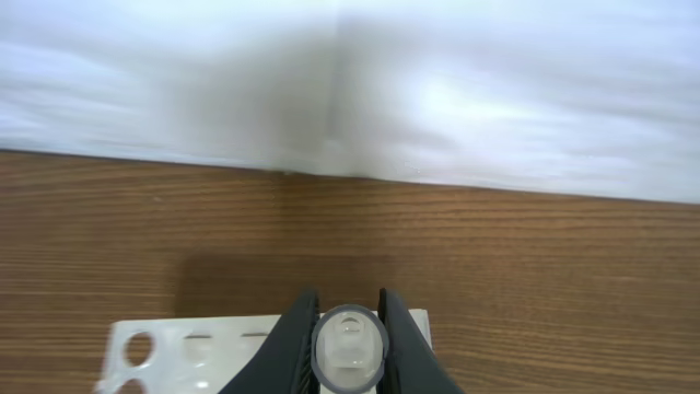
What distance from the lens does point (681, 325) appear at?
1.067ft

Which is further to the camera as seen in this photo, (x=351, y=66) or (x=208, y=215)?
(x=208, y=215)

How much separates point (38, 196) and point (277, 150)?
211 millimetres

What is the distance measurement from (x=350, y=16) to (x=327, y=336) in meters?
0.185

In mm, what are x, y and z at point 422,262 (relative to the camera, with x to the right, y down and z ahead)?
(67, 56, 324)

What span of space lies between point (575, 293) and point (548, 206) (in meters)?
0.089

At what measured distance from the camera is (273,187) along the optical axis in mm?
339

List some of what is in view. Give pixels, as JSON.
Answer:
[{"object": "clear test tube", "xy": [350, 345]}]

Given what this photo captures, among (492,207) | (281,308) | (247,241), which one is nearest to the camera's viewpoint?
(281,308)

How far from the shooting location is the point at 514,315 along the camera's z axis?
0.313m

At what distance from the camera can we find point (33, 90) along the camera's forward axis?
266 mm

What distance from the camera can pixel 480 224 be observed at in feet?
1.139

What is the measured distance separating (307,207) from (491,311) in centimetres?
18.8

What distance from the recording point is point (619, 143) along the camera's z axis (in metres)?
0.295

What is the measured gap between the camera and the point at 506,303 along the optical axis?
1.038ft

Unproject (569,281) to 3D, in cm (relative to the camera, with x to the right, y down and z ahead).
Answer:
(20.6, 7.6, 33.2)

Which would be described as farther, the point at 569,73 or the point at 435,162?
the point at 435,162

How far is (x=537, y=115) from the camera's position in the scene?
0.885ft
